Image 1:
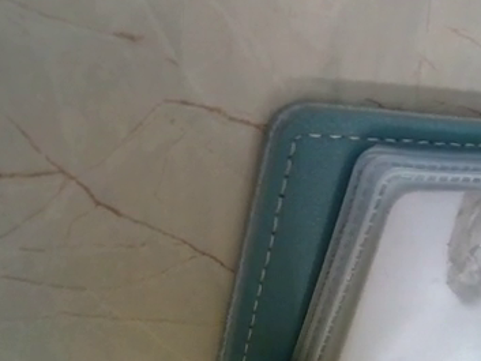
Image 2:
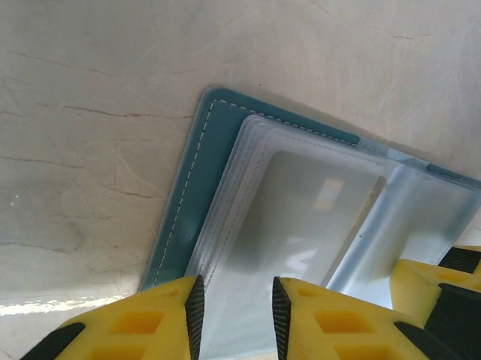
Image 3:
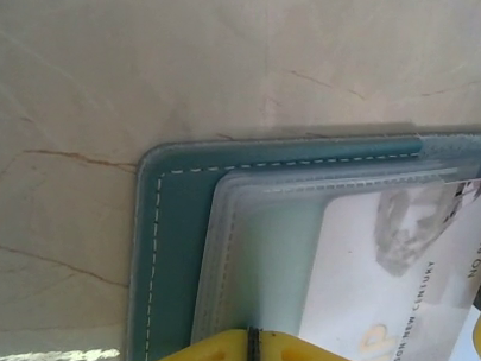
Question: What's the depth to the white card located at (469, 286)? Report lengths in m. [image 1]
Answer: The camera is 0.088 m from the white card located at (469, 286).

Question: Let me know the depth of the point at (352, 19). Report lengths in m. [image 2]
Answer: 0.085 m, roughly.

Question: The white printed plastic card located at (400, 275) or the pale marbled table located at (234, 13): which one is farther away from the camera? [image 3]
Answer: That's the white printed plastic card.

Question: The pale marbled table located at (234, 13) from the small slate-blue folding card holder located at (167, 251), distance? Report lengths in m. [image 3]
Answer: Approximately 0.040 m.

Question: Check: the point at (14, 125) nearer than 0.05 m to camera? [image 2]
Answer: No

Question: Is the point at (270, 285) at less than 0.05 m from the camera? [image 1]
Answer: No

